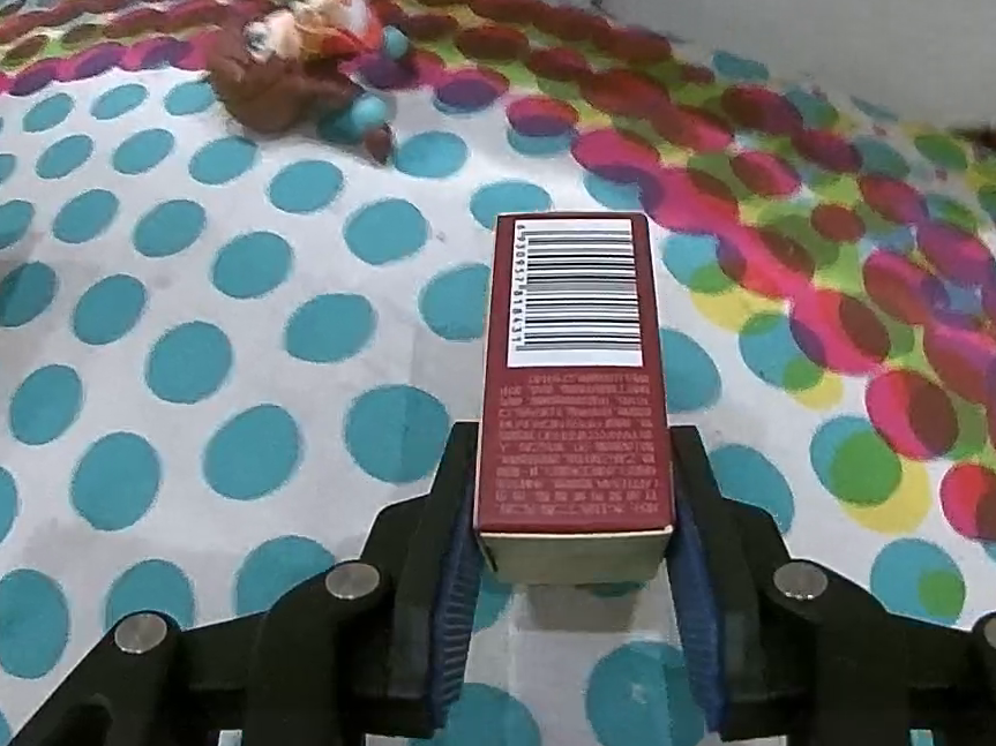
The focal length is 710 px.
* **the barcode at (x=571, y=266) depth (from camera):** 121mm
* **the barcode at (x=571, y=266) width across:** 21mm
